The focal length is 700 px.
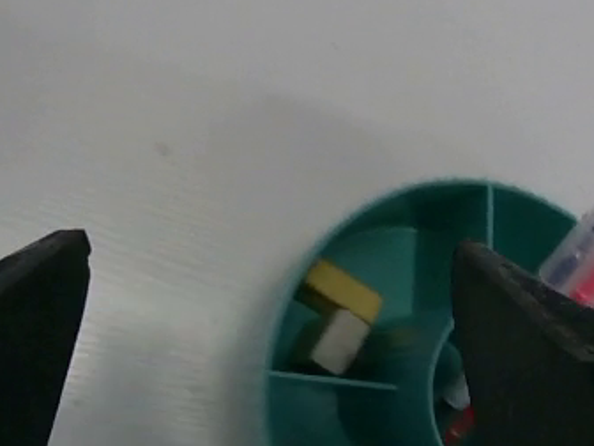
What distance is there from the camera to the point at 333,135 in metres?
0.338

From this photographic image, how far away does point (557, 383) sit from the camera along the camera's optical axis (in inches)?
3.57

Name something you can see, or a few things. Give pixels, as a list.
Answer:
- cup (303, 392)

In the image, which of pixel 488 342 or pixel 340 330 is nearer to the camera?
pixel 488 342

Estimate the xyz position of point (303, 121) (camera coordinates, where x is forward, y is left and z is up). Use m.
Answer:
(0.336, -0.003, 0.050)

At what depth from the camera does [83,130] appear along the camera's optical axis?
0.311 m

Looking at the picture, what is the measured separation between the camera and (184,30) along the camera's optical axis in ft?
1.092

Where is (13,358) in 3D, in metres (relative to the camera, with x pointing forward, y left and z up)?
(0.114, 0.046, -0.022)

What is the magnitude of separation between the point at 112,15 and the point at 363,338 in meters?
0.198

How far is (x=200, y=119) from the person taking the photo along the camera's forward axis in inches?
12.77

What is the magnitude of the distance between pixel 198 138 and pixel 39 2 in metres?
0.100

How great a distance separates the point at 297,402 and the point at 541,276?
0.386ft

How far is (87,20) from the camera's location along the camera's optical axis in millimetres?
323

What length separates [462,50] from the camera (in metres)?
0.366

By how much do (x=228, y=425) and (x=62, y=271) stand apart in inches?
7.02

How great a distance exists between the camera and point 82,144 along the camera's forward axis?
30.9 cm

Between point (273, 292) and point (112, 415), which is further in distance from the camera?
point (273, 292)

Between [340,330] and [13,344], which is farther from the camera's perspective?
[340,330]
